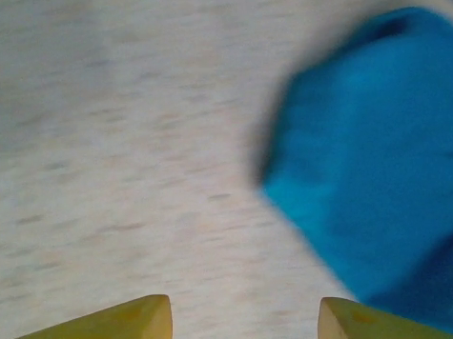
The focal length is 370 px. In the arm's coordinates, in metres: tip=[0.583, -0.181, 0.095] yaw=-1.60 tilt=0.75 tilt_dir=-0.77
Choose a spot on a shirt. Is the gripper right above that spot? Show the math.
Shirt: at (411, 162)
Going straight down, the gripper lands at: (149, 269)
Error right in the image ≈ 0.158 m
Error up in the image ≈ 0.053 m
Image right, in the arm's axes = (cos(yaw), sin(yaw)) = (cos(-1.60), sin(-1.60)) = (-0.029, -1.000)
Image up, in the arm's axes = (-sin(yaw), cos(yaw)) = (1.000, -0.029)
Move = error right · image right + error up · image up = 0.158 · (-0.029, -1.000) + 0.053 · (1.000, -0.029) = (0.048, -0.160) m
New position = tip + move = (0.583, -0.181) + (0.048, -0.160) = (0.631, -0.341) m
Distance to move = √(0.048² + (-0.160)²) = 0.167 m
Lined up (within 0.02 m)? 0.167 ≥ 0.02, so no
